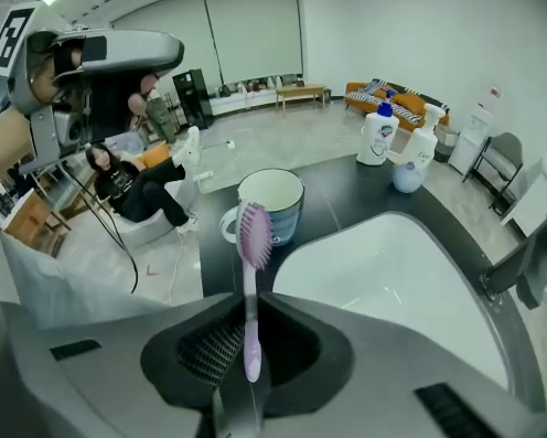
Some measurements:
From where the camera stands, is the spot at pixel (248, 108) or the white cup @ (270, 203) closer?
=> the white cup @ (270, 203)
Does the spot at pixel (282, 199) lie beyond 7.1 cm of the camera?
=> yes
How far away does the spot at pixel (102, 249) sit from the point where this was shot?
=> 114 cm
what is distance of the spot at pixel (259, 65) to the camera
=> 270 cm
Is the distance from the camera to the spot at pixel (189, 249) smaller than the distance from the camera to the spot at pixel (354, 118)?
=> yes
does the camera sit more than 100 cm from the spot at pixel (278, 158)
=> yes
The white cup @ (270, 203) from the spot at pixel (102, 249), distance?
=> 196 cm
